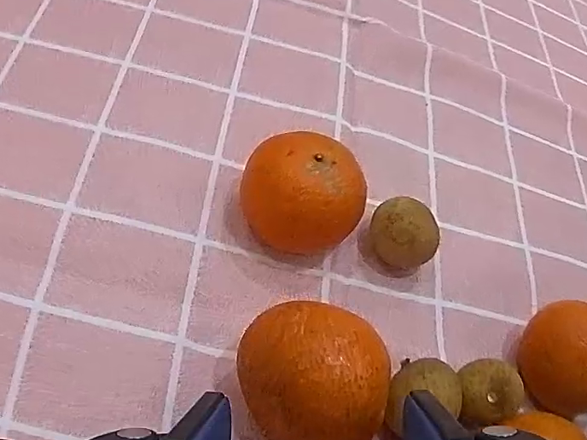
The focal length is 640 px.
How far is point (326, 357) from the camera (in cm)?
16.2
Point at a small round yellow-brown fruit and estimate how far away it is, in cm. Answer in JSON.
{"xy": [491, 387], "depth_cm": 20.5}
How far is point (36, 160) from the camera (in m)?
0.209
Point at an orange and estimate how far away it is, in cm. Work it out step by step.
Location: (302, 191)
Edge pixels: (240, 193), (366, 193)
Size in the image = 366 - 240 = 126 px
Actual size: about 4.2 cm
Distance = focal length * actual size / size in the image = 640 * 4.2 / 126 = 21.3 cm
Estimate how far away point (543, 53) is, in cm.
37.6
